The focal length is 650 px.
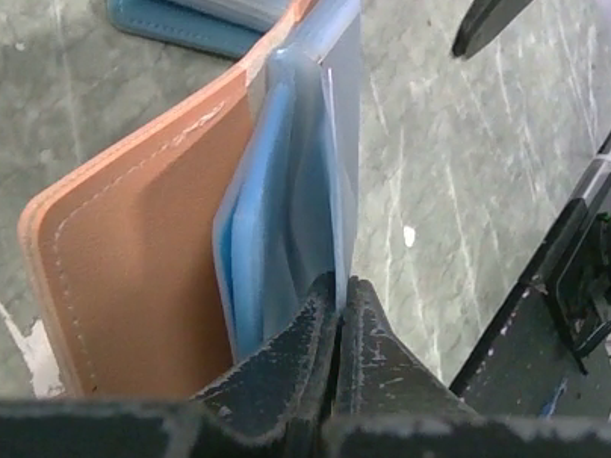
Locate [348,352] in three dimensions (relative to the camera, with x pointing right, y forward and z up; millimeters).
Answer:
(7, 97, -18)

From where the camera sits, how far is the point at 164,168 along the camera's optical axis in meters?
0.120

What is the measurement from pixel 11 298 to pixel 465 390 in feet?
0.722

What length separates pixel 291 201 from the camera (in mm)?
141

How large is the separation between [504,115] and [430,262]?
14.1cm

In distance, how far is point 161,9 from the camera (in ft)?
0.739

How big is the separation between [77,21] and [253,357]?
0.502ft

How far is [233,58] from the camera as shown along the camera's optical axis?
25.1 centimetres

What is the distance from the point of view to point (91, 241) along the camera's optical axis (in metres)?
0.112

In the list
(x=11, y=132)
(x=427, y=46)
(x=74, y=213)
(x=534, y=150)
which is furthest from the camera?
(x=534, y=150)

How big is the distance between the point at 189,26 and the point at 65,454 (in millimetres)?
217

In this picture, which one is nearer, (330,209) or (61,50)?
(330,209)

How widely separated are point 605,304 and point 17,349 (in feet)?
1.241

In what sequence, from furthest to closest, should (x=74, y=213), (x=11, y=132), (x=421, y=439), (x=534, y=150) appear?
(x=534, y=150)
(x=11, y=132)
(x=74, y=213)
(x=421, y=439)

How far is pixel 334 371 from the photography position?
0.092m

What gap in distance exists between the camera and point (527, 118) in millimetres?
432

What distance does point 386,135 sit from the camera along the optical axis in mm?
312

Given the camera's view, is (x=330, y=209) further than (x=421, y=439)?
Yes

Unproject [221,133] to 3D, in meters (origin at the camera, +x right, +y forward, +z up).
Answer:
(-0.016, 0.130, 0.019)

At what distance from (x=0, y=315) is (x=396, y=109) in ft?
0.681

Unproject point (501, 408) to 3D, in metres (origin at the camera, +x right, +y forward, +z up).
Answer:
(0.105, 0.340, -0.096)

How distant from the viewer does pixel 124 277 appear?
11.8 centimetres
